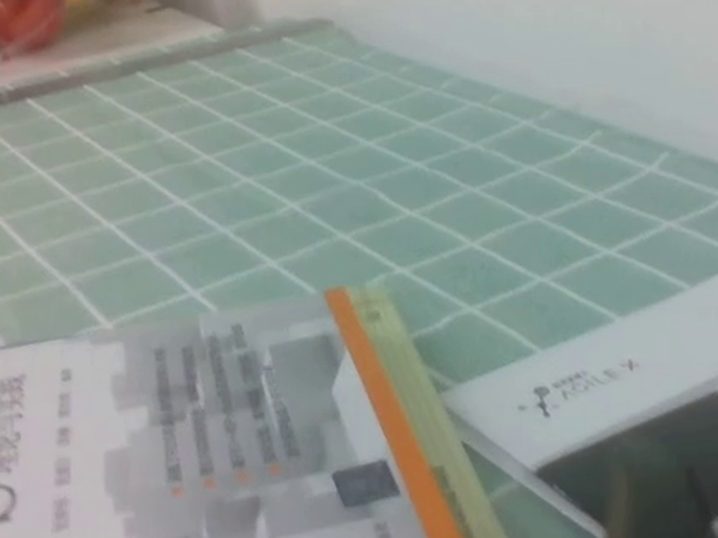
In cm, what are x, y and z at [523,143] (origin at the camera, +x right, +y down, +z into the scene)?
(9.5, -7.3, 59.5)

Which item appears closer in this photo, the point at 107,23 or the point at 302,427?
the point at 302,427

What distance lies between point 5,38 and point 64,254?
430 millimetres

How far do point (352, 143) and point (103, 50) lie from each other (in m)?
0.34

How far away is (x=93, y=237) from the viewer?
0.52m

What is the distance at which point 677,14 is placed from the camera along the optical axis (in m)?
0.55

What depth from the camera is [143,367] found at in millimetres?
333

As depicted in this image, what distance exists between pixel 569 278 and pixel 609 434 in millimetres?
116

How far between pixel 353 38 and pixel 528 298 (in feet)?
1.46

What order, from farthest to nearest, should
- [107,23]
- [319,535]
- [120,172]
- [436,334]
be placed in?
[107,23]
[120,172]
[436,334]
[319,535]

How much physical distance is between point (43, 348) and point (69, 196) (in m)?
0.24

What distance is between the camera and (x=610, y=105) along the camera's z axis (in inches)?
23.86

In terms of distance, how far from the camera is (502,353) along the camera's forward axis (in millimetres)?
395

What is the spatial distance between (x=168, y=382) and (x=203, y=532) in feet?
0.24

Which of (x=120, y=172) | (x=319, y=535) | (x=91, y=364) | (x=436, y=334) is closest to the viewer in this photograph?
(x=319, y=535)

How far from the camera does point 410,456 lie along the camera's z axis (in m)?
0.28

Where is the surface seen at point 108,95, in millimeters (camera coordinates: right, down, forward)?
(-173, -120, 737)

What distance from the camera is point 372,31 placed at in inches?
31.38

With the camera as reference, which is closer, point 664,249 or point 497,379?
point 497,379

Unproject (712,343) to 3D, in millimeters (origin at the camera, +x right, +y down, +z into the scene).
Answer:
(135, 28, 389)

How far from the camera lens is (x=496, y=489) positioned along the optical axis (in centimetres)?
32.2

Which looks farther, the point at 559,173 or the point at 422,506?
the point at 559,173

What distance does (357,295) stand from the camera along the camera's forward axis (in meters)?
0.40
